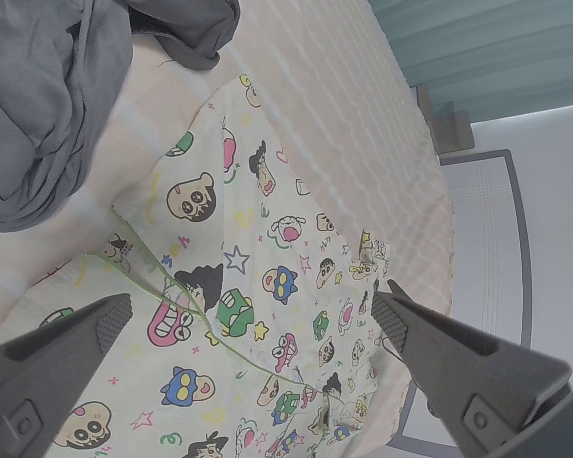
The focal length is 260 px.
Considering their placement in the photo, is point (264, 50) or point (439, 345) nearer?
point (439, 345)

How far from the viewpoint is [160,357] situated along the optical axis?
191mm

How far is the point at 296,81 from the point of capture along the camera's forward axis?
0.346 meters

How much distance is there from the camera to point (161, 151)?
0.193m

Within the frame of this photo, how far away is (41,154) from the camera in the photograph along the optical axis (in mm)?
99

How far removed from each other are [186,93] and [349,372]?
0.521m

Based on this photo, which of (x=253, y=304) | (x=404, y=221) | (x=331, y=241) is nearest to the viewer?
(x=253, y=304)

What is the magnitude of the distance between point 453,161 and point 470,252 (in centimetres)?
56.7

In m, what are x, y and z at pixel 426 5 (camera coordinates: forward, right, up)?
(0.908, 0.772, 1.073)

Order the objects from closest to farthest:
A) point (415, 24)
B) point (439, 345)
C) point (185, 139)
point (439, 345)
point (185, 139)
point (415, 24)

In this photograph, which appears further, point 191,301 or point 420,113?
point 420,113

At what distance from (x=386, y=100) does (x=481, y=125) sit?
1.175m

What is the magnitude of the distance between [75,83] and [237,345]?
0.864 ft

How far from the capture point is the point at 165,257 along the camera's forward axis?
19.2 centimetres

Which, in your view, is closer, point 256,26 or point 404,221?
point 256,26

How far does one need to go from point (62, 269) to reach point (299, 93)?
14.28 inches

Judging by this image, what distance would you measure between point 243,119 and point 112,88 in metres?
0.146

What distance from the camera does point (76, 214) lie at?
0.145 meters

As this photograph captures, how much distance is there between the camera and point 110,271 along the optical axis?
159mm

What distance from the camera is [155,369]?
189 mm

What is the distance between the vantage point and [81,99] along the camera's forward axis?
0.107 meters

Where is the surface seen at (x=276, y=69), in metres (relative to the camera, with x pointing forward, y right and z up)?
(0.308, -0.010, 0.219)

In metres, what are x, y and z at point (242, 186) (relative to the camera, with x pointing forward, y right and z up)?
(0.261, -0.046, 0.044)
